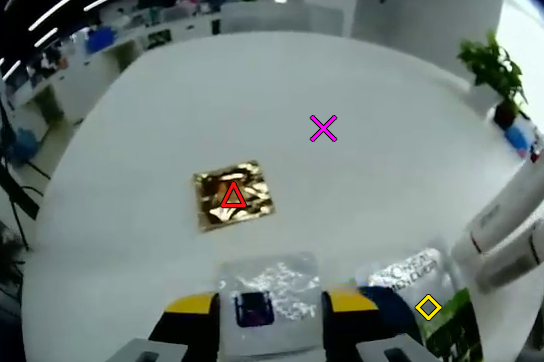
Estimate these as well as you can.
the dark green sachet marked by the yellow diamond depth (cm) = 12
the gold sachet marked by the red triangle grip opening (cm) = 6
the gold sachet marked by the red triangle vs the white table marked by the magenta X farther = white table
